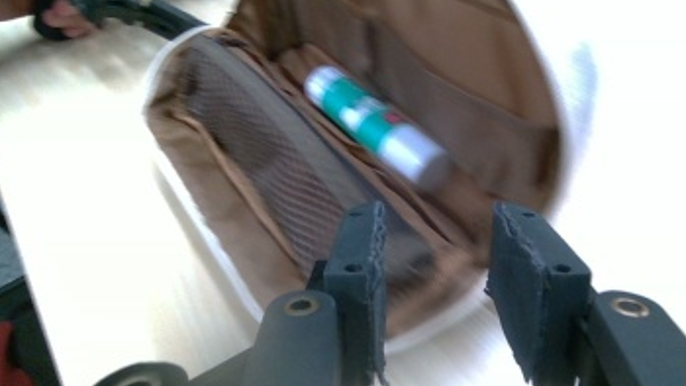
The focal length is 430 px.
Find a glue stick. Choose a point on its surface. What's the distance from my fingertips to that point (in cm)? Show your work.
Where the fingertips would meet: at (434, 236), depth ≈ 11.2 cm
Glue stick: at (371, 122), depth ≈ 21.8 cm
Forward = object depth - fingertip depth = 21.8 - 11.2 = 10.6 cm
Right of the fingertips ≈ -2.4 cm
Down from the fingertips ≈ -5.2 cm
Distance = √(forward² + right² + down²) = √(10.6² + (-2.4)² + (-5.2)²) = 12.0 cm
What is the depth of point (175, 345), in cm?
18.6
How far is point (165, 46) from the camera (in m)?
0.327
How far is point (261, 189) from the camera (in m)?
0.211
